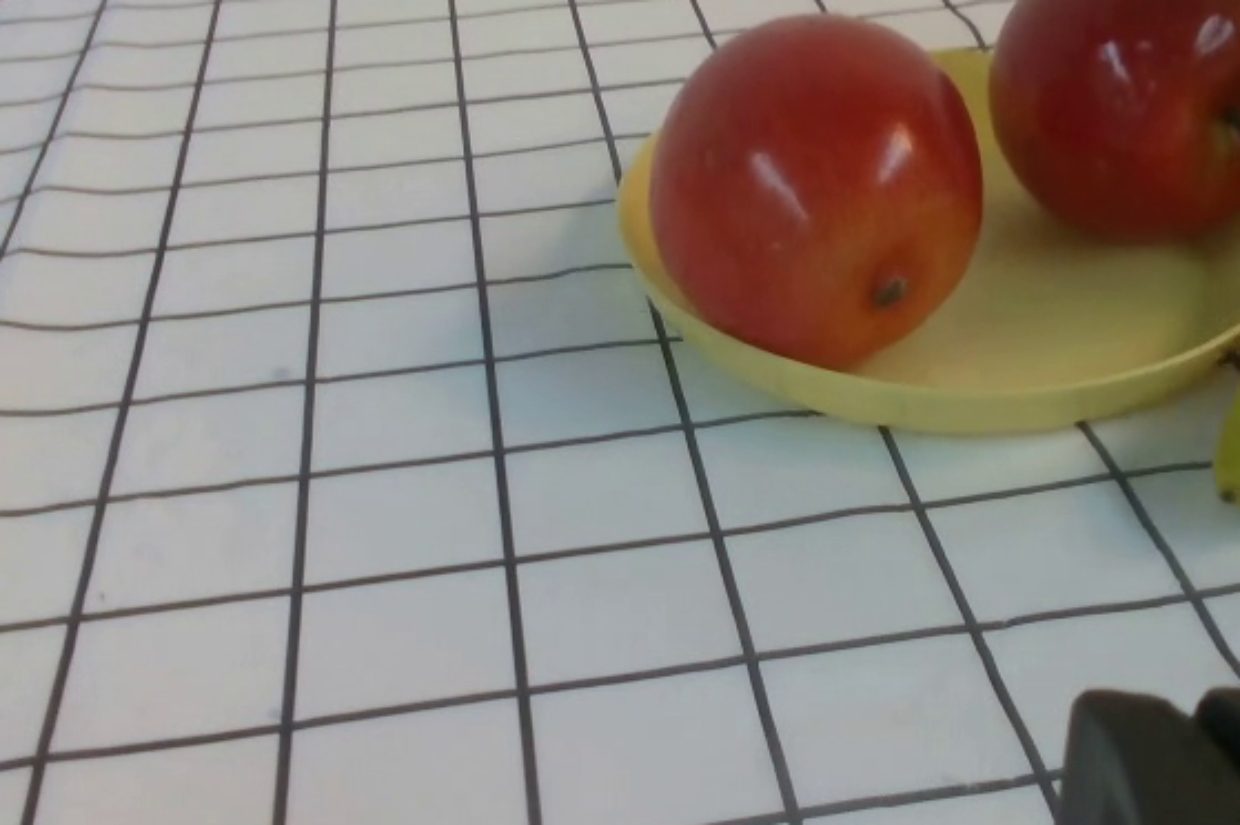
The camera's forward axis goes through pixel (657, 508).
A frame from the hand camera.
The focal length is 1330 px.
Q1. In the camera's frame, with x right, y down, z forward, what is the (x, y, z) position of the apple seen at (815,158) in millimetres?
A1. [34, -74, 286]

